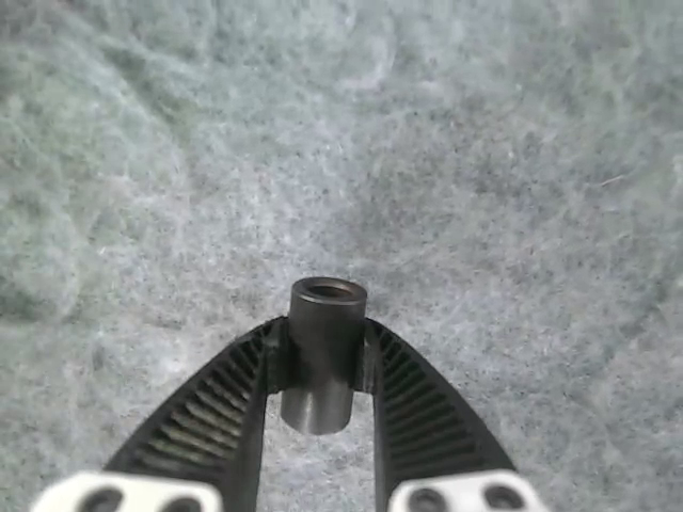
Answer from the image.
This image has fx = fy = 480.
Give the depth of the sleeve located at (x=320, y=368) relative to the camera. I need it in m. I'd say 0.119 meters.
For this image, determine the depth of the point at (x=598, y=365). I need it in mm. I'd estimate 151 millimeters.
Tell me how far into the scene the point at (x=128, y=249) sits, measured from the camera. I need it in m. Approximately 0.147 meters.
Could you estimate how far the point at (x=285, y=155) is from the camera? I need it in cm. Looks like 13.9 centimeters.
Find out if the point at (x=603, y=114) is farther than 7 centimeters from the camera yes
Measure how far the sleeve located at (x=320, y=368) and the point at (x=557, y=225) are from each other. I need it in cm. That's roughly 8.1 centimeters.
